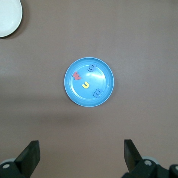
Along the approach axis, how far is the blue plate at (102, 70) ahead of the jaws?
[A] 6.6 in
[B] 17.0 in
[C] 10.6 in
[B]
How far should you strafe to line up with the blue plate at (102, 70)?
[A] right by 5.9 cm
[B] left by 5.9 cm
[A]
